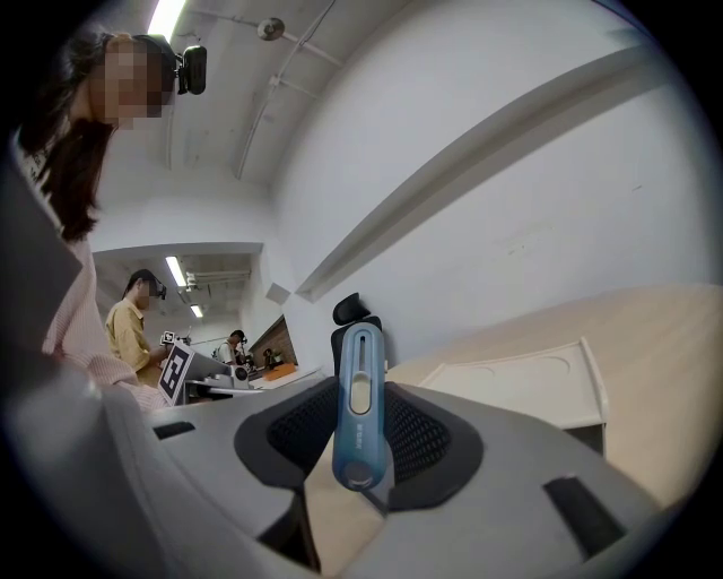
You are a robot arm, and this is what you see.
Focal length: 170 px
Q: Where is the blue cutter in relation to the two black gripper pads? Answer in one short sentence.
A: The blue cutter is between the two black gripper pads.
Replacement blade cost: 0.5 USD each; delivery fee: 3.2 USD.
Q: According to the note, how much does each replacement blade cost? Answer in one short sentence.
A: Each replacement blade costs 0.5 USD.
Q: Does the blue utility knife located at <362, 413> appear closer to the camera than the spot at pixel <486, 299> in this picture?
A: yep
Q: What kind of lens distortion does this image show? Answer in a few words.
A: Strong fisheye distortion with dark corners.
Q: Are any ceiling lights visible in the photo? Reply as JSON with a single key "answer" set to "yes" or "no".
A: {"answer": "yes"}
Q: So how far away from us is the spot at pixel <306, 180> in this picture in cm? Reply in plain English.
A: The spot at pixel <306, 180> sits 127.8 centimeters from the camera.
